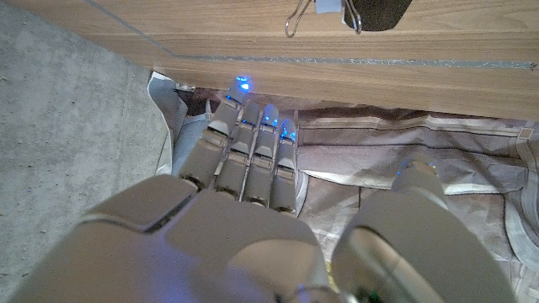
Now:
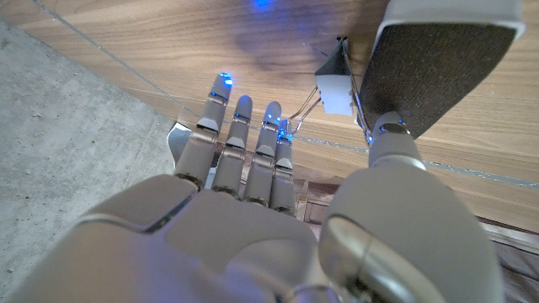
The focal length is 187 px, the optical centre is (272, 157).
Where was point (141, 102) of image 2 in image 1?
[109, 51]
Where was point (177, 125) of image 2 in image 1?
[154, 75]
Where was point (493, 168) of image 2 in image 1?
[456, 54]
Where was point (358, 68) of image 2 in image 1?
out of view
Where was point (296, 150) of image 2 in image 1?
[284, 78]
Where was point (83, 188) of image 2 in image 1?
[81, 151]
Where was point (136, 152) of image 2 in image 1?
[121, 109]
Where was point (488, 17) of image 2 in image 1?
out of view
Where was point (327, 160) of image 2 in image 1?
[314, 82]
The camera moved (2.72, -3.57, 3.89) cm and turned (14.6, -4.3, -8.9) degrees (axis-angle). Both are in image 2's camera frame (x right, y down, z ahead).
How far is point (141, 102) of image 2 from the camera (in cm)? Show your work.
Same point in image 1: (109, 51)
Lens distortion: small, but non-square pixels can throw off triangulation
Depth by eye ≈ 58.7 cm
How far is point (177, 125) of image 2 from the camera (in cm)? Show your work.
Same point in image 1: (154, 75)
Lens distortion: small, but non-square pixels can throw off triangulation
Depth by eye ≈ 68.9 cm
